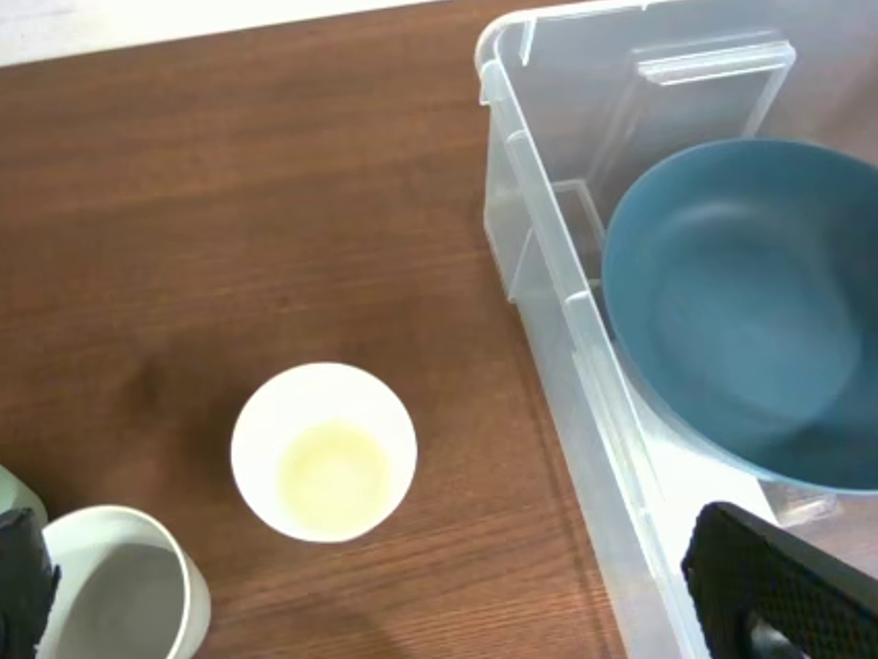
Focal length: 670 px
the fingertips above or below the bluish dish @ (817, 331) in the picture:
below
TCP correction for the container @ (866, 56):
28 centimetres right, 3 centimetres up
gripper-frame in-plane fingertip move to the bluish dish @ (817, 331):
26 centimetres right, 11 centimetres down
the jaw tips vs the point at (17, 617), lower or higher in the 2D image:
higher
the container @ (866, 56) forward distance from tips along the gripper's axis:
34 centimetres
